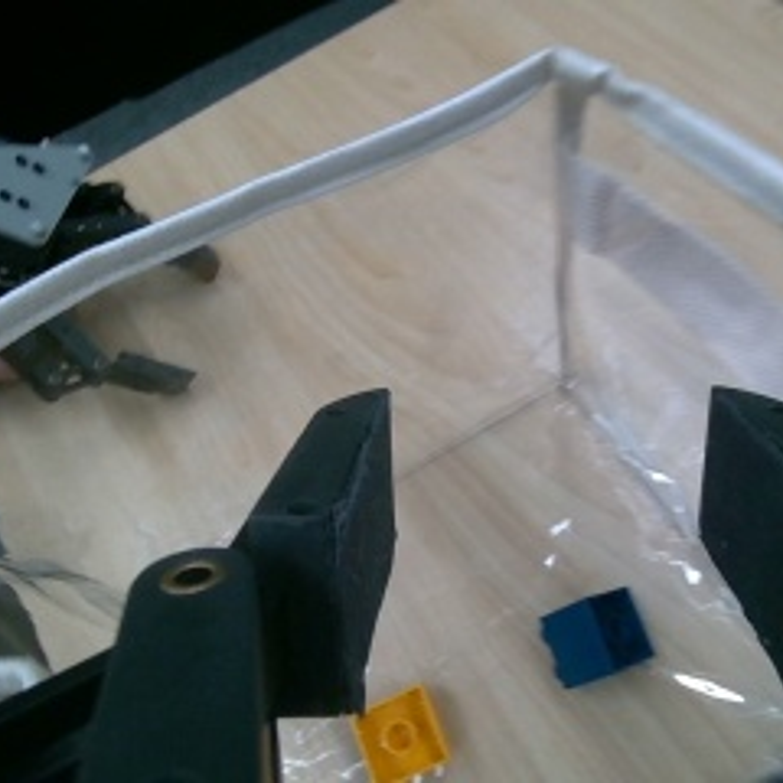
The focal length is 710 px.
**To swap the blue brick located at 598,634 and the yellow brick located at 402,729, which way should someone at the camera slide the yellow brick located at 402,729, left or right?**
right

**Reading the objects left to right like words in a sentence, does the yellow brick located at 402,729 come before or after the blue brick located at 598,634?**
before

